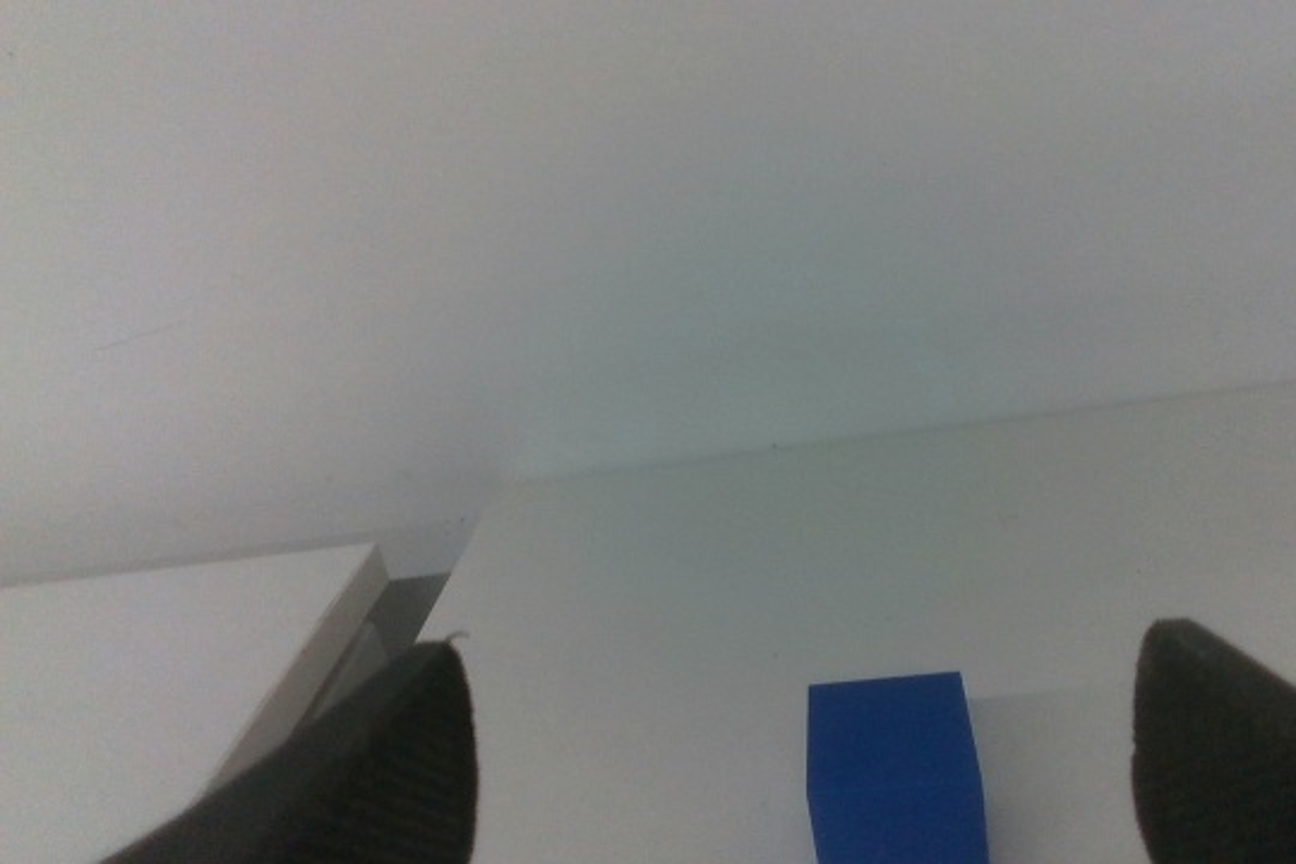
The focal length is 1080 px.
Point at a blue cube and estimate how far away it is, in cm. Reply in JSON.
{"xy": [894, 769], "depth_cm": 31.6}
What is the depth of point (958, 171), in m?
0.57
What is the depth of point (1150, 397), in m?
0.63
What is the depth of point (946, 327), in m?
0.61
